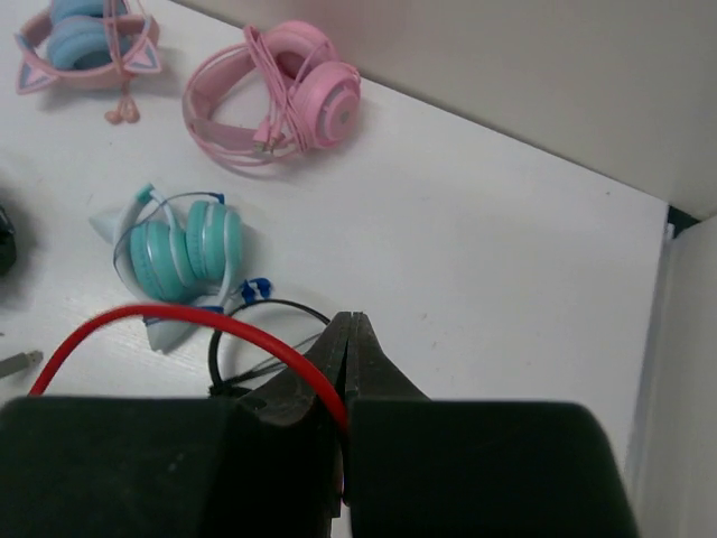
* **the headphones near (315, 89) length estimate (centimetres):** 21.8
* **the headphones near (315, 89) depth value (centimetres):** 50.5
